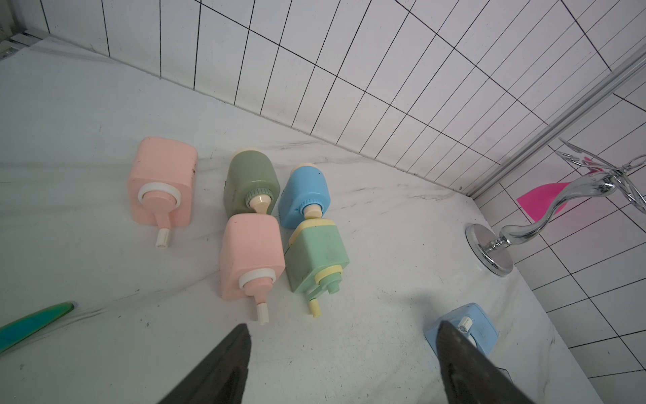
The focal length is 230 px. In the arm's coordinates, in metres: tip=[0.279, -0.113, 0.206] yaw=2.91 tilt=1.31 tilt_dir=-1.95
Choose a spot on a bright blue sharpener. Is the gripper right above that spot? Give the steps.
Bright blue sharpener: pixel (469, 318)
Going straight down, the gripper lands at: (233, 398)
Offset right in the picture: about 0.250 m
Offset up in the picture: about 0.080 m
Picture right, in the arm's axes = (cos(yaw), sin(yaw)) = (cos(2.91), sin(2.91)) = (-0.973, 0.230)
Picture up, in the arm's axes = (-sin(yaw), cos(yaw)) = (-0.230, -0.973)
Move = offset right * picture right + offset up * picture up = 0.250 * (-0.973, 0.230) + 0.080 * (-0.230, -0.973) = (-0.262, -0.020) m
Target = tip + move = (0.279, -0.113) + (-0.262, -0.020) = (0.017, -0.133) m
Distance to move = sqrt((-0.262)^2 + (-0.020)^2) = 0.263 m
Lined up (within 0.02 m)? 0.263 >= 0.02, so no
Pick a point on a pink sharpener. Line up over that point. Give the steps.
Pink sharpener: pixel (164, 166)
Going straight down, the gripper lands at: (233, 398)
Offset right in the picture: about -0.135 m
Offset up in the picture: about 0.158 m
Picture right, in the arm's axes = (cos(yaw), sin(yaw)) = (cos(2.91), sin(2.91)) = (-0.973, 0.230)
Picture up, in the arm's axes = (-sin(yaw), cos(yaw)) = (-0.230, -0.973)
Move = offset right * picture right + offset up * picture up = -0.135 * (-0.973, 0.230) + 0.158 * (-0.230, -0.973) = (0.095, -0.185) m
Target = tip + move = (0.279, -0.113) + (0.095, -0.185) = (0.374, -0.298) m
Distance to move = sqrt(0.095^2 + (-0.185)^2) = 0.208 m
Lined up before the move (within 0.02 m)? 0.208 >= 0.02, so no
